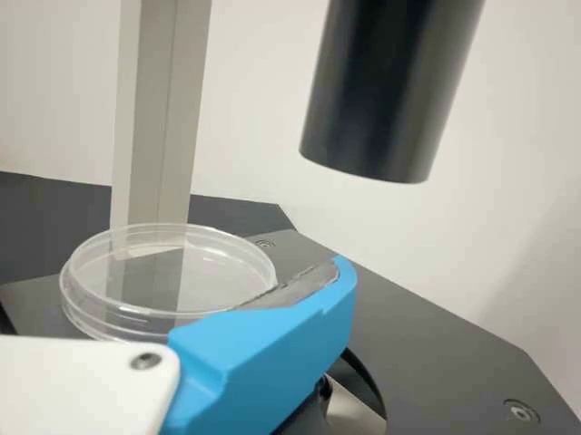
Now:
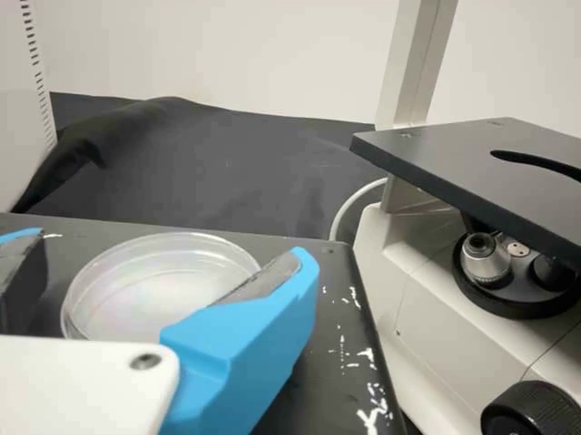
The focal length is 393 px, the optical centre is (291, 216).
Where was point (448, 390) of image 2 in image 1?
out of view
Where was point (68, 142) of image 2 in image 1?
out of view
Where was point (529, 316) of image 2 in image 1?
out of view
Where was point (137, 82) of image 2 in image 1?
out of view
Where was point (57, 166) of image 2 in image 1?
out of view
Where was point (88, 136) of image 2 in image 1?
out of view
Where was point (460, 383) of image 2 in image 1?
out of view
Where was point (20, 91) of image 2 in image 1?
out of view
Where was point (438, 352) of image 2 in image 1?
out of view
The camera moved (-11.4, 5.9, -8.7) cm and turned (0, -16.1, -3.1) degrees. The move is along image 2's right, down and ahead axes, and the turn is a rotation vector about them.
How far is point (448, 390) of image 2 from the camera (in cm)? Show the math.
In image 1: out of view, so can't triangulate
Depth ≈ 25.5 cm
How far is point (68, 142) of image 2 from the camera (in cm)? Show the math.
In image 1: out of view, so can't triangulate
Depth ≈ 59.6 cm
